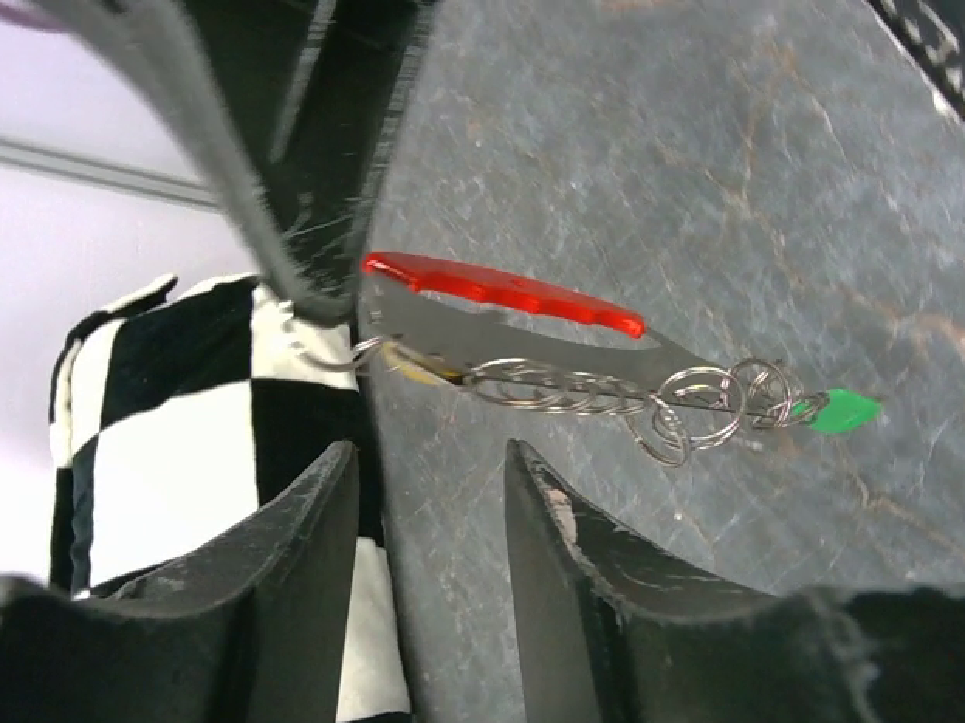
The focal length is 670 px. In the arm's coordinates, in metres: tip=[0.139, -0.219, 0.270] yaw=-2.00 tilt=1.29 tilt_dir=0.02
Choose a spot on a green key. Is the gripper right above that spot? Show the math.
Green key: pixel (849, 411)
Where the gripper would land: (920, 465)
Gap right in the image ≈ -0.027 m
Gap up in the image ≈ 0.027 m
Image right, in the arm's axes = (cos(yaw), sin(yaw)) = (cos(-2.00), sin(-2.00)) = (-0.416, -0.909)
Image up, in the arm's axes = (-sin(yaw), cos(yaw)) = (0.909, -0.416)
Move = gap right × image right + gap up × image up = -0.027 × (-0.416, -0.909) + 0.027 × (0.909, -0.416) = (0.036, 0.013) m
Goal = tip + move = (0.139, -0.219) + (0.036, 0.013) = (0.175, -0.206) m
Length of the move = √(0.036² + 0.013²) = 0.038 m
Lined up (within 0.02 m)? 0.038 ≥ 0.02, so no
